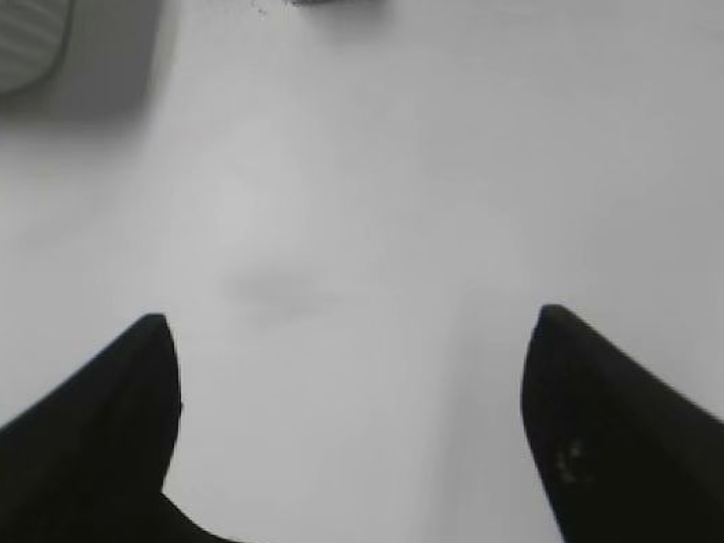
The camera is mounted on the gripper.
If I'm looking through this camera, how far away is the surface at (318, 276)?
0.376 m
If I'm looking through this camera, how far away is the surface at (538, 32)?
0.373 m
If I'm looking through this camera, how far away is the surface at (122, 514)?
0.095 m
